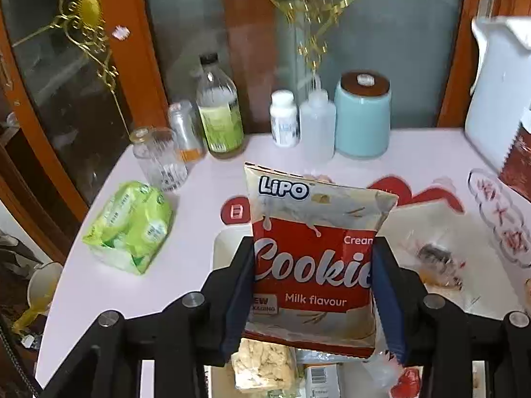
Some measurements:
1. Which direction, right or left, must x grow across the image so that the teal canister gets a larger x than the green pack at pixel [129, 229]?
right
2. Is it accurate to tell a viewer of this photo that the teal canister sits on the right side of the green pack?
yes
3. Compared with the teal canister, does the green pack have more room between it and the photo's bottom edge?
no
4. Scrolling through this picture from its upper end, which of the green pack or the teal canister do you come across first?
the teal canister
